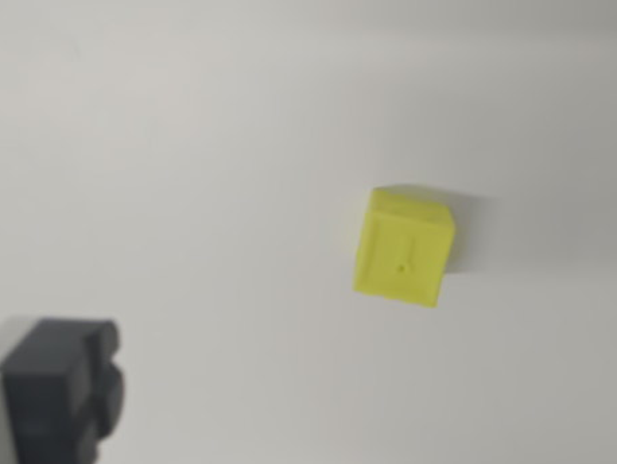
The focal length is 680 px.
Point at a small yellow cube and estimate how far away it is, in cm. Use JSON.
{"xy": [407, 247], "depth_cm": 42.3}
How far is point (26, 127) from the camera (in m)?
0.450
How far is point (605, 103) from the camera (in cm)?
45.3
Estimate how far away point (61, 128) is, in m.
0.451
